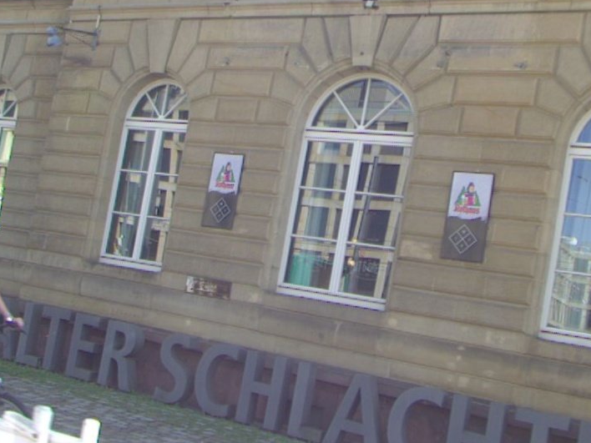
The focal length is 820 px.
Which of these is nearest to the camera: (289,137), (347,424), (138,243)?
(347,424)

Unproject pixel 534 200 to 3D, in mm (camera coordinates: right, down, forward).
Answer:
(2653, -216, 9182)

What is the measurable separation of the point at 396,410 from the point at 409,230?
2103mm

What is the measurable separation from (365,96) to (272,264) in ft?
7.89

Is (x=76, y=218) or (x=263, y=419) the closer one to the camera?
(x=263, y=419)

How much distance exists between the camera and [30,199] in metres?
13.7

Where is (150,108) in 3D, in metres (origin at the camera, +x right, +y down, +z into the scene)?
(-2.31, -1.72, 13.21)

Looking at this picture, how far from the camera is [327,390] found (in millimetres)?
9964

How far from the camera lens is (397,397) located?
31.0ft

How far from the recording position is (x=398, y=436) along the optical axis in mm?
8893

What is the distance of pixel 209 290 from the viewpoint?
36.5ft

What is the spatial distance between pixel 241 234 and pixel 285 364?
200 centimetres

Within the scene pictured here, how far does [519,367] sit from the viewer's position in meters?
8.96

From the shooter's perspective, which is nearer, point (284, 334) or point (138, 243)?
point (284, 334)

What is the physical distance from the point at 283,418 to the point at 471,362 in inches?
91.2

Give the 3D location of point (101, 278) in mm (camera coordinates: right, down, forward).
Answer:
(-2849, 809, 12032)

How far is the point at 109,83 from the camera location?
1257 cm

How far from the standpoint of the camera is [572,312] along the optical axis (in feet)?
31.1

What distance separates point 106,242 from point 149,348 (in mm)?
2004

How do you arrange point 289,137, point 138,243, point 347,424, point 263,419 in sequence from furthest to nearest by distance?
point 138,243, point 289,137, point 263,419, point 347,424

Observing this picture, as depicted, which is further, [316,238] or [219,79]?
[219,79]

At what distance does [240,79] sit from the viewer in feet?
37.4

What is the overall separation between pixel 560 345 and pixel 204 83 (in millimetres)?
5952
